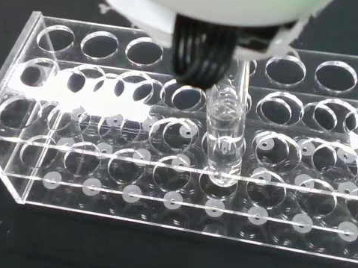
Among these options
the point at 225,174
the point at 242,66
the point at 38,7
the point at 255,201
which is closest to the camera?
the point at 242,66

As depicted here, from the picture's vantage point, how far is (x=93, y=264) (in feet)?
0.802

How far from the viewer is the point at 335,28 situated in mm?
344

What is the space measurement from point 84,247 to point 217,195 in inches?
3.05

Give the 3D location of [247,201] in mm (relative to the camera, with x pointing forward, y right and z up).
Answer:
(243, 36, -36)

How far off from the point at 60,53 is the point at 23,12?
0.128 m

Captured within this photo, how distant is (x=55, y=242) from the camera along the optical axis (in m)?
0.251

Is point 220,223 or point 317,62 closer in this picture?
point 317,62

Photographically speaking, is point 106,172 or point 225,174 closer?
point 225,174

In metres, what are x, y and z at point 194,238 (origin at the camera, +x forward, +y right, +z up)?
(0.253, 0.009, -0.057)

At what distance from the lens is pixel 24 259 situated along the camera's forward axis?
0.246 metres

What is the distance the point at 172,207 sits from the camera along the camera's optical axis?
0.847 feet

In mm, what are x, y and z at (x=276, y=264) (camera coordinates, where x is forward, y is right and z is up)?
(245, 52, -69)

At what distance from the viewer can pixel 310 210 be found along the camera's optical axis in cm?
24.8

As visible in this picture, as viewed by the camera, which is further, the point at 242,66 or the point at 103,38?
the point at 103,38

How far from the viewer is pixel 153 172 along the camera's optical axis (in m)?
0.261

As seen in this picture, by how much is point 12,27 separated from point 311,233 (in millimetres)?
256

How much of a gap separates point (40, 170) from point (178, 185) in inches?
3.04

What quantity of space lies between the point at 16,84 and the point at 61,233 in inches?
3.38

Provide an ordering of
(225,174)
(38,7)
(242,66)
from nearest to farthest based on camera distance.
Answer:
1. (242,66)
2. (225,174)
3. (38,7)

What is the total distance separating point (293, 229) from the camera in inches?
9.90

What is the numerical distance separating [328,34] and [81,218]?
0.728ft

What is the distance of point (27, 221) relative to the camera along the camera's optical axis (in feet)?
0.846
